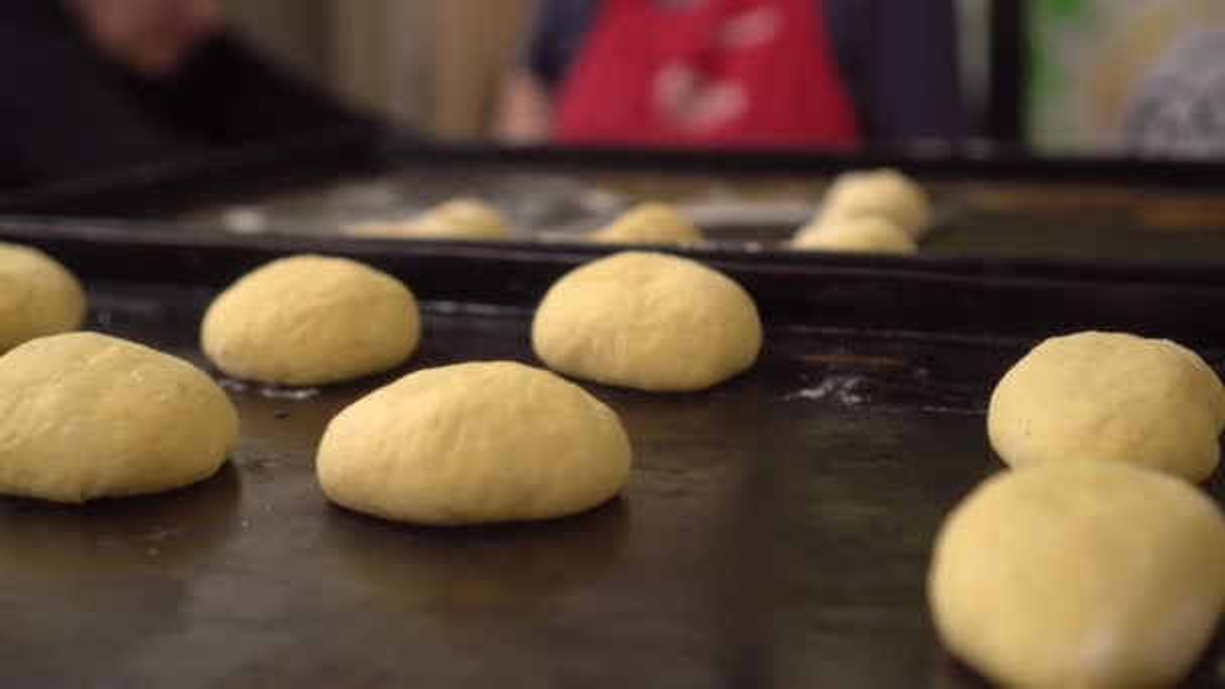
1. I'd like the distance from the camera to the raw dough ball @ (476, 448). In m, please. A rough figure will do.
0.52 m
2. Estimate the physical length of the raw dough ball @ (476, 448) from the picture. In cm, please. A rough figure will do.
8 cm
